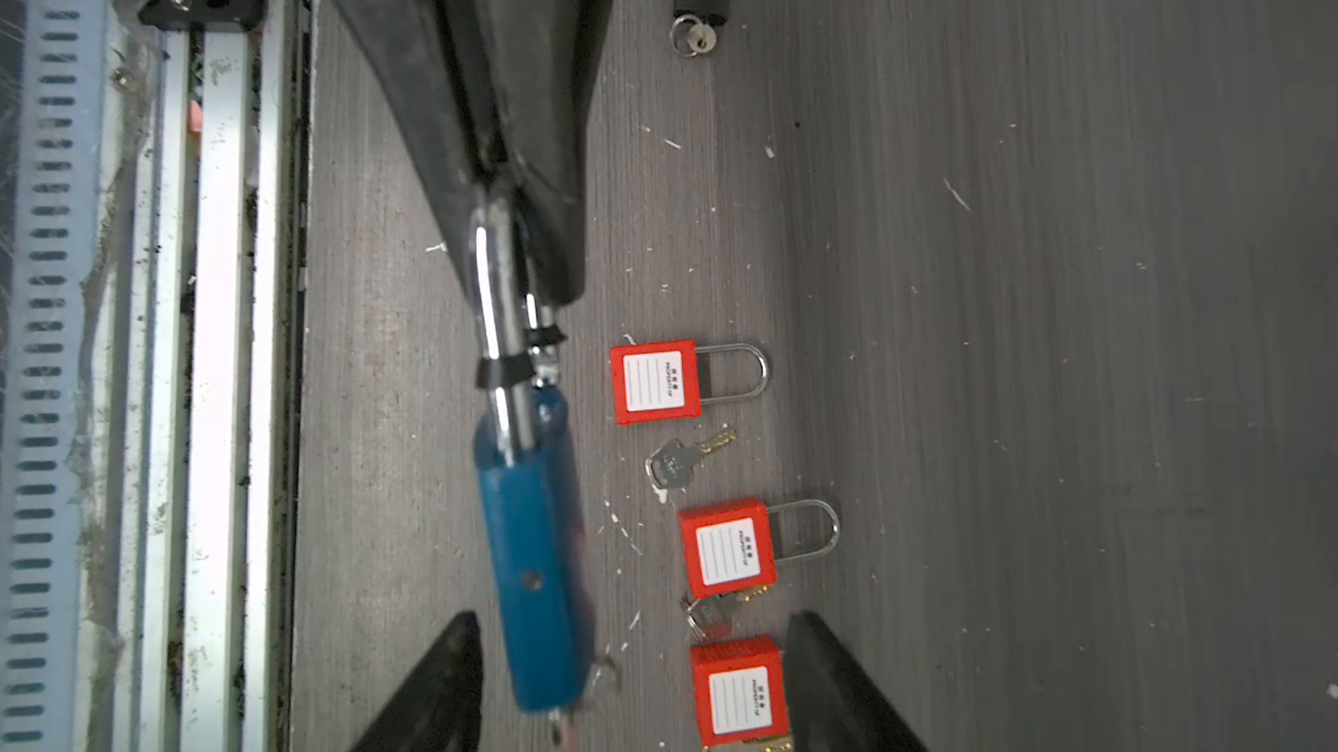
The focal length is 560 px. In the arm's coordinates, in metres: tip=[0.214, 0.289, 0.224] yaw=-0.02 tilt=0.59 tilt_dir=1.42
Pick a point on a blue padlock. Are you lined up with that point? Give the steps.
Blue padlock: pixel (534, 577)
Spot straight below the gripper: (602, 468)
Error right in the image ≈ -0.016 m
Error up in the image ≈ 0.016 m, ignoring height (the point only appears below the landing spot because of the viewpoint)
Image right, in the arm's axes = (cos(yaw), sin(yaw)) = (cos(-0.02), sin(-0.02)) = (1.000, -0.020)
Image up, in the arm's axes = (-sin(yaw), cos(yaw)) = (0.020, 1.000)
Move = error right · image right + error up · image up = -0.016 · (1.000, -0.020) + 0.016 · (0.020, 1.000) = (-0.016, 0.016) m
Goal = tip + move = (0.214, 0.289) + (-0.016, 0.016) = (0.198, 0.305) m
Distance to move = √((-0.016)² + 0.016²) = 0.023 m
Lined up (within 0.02 m)? 0.023 ≥ 0.02, so no
